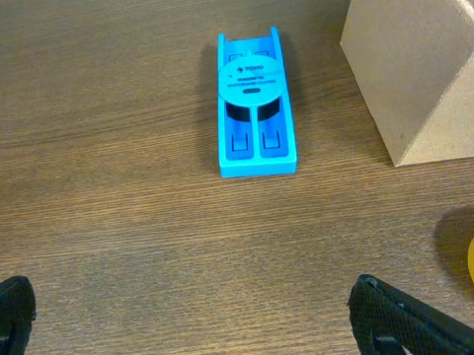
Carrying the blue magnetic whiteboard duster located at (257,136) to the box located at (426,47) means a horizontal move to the right in the frame.
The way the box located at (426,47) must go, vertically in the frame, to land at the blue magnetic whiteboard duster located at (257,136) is down.
